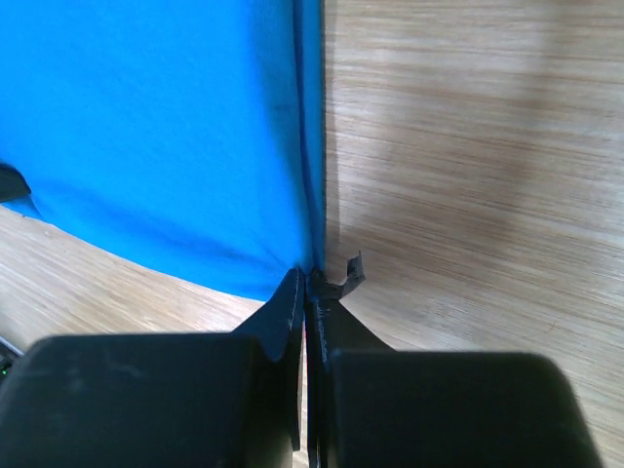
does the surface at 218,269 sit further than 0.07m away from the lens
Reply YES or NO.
YES.
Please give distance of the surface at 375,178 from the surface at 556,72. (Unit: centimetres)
5.4cm.
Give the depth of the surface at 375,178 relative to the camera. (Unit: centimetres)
12.2cm.
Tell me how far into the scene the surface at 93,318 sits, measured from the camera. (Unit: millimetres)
286mm.
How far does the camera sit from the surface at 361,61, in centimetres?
10.9cm.
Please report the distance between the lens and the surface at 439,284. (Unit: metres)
0.126m.
